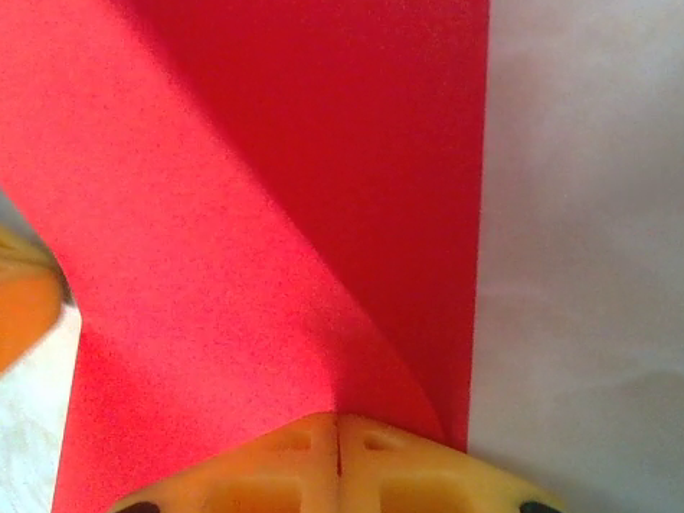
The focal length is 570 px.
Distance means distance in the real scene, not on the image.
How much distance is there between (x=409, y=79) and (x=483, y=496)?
0.051 m

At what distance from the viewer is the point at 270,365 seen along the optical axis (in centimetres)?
10.0

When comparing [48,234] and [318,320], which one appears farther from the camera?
[48,234]

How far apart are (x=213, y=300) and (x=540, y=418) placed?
0.059 m

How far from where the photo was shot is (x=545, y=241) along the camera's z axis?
67mm

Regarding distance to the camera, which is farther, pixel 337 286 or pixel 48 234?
pixel 48 234

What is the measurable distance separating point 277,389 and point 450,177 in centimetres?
5.1

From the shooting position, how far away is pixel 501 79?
0.064 m

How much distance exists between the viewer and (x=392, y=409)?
86mm

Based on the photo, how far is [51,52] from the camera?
4.52 inches

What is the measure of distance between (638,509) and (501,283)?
0.102 feet

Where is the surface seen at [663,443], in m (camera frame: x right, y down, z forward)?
(0.036, 0.021, 0.065)

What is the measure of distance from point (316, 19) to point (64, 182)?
0.260 ft

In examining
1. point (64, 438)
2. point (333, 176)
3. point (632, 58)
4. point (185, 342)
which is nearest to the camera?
point (632, 58)

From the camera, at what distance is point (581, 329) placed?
67mm

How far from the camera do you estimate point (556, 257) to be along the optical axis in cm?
6.6

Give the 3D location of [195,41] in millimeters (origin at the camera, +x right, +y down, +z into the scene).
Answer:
(-24, -35, 90)

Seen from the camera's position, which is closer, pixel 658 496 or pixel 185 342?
pixel 658 496

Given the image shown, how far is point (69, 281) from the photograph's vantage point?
0.440 ft

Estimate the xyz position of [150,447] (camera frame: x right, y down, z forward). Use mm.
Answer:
(-44, 44, 132)

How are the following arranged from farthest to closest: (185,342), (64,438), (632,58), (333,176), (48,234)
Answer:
(64,438), (48,234), (185,342), (333,176), (632,58)

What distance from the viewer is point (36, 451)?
179 mm
